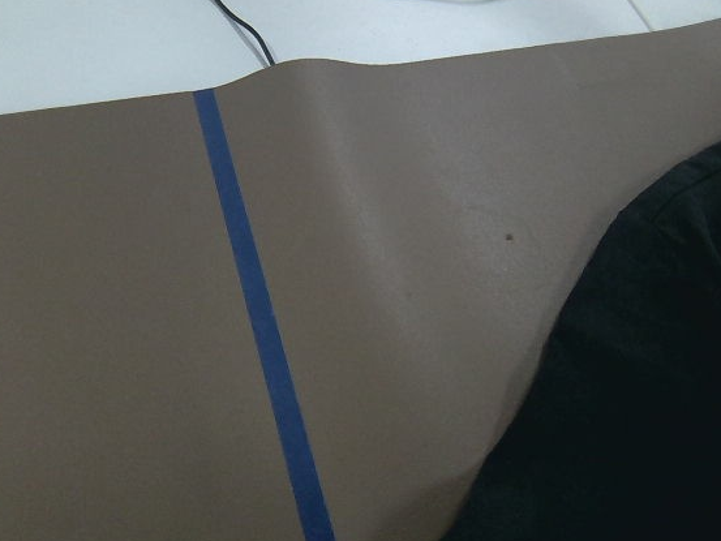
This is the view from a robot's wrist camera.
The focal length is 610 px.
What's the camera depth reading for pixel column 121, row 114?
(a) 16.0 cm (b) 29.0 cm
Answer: (b) 29.0 cm
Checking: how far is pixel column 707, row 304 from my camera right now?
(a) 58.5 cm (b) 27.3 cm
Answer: (b) 27.3 cm
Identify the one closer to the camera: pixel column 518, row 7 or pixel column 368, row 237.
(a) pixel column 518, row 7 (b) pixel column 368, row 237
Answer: (b) pixel column 368, row 237
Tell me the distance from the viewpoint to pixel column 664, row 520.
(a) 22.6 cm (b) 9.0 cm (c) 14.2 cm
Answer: (a) 22.6 cm
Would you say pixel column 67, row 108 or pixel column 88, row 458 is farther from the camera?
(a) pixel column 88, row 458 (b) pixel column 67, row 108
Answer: (b) pixel column 67, row 108
